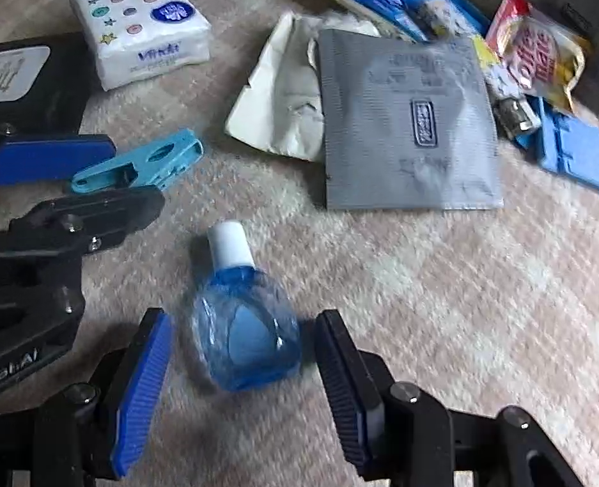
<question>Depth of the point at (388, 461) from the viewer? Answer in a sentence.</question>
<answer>The camera's distance to the point at (388, 461) comes out to 0.071m.</answer>
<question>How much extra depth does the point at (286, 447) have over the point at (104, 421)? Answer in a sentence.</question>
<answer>The range offset of the point at (286, 447) beyond the point at (104, 421) is 0.050m.</answer>
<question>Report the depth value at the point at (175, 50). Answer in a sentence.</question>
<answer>The camera is separated from the point at (175, 50) by 0.150m.</answer>
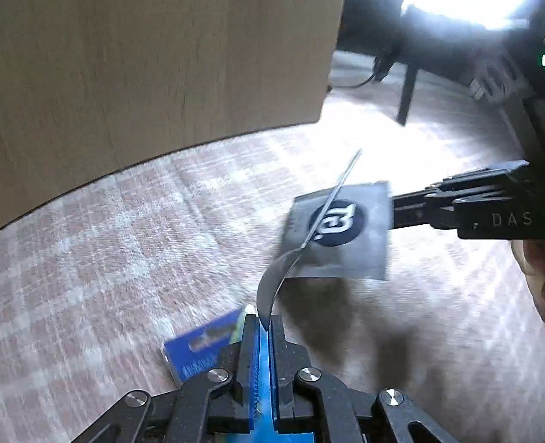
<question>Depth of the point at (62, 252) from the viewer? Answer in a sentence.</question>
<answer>The camera's distance to the point at (62, 252) comes out to 0.132m.</answer>
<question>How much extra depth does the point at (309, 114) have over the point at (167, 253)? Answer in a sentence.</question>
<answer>The range offset of the point at (309, 114) beyond the point at (167, 253) is 0.120m.</answer>
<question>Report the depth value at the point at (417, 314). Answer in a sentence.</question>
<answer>The camera is separated from the point at (417, 314) by 0.167m.</answer>
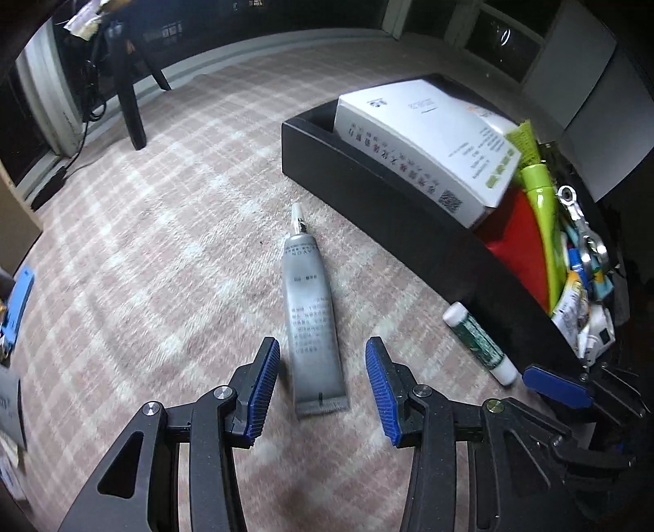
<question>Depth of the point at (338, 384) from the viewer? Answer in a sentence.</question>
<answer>The camera's distance to the point at (338, 384) comes out to 0.125m.</answer>
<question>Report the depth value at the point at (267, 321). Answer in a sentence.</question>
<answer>The camera is separated from the point at (267, 321) by 0.137m.</answer>
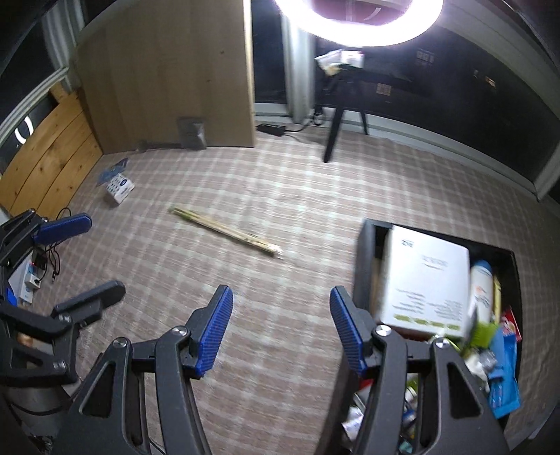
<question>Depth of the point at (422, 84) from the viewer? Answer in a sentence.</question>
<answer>The camera's distance to the point at (422, 84) comes out to 0.319m.</answer>
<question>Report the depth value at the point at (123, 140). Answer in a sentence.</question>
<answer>The camera is separated from the point at (123, 140) by 0.447m.</answer>
